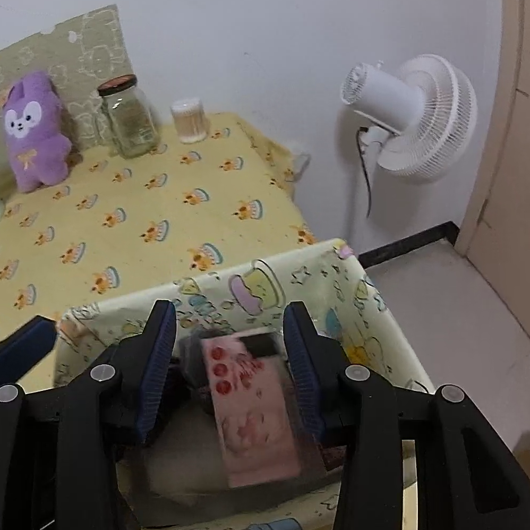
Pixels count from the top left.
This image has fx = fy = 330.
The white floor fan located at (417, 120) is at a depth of 53.8 cm.
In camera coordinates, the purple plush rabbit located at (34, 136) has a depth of 50.4 cm.
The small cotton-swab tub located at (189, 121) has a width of 6.0 cm.
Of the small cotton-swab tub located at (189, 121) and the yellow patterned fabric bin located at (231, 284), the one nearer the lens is the yellow patterned fabric bin.
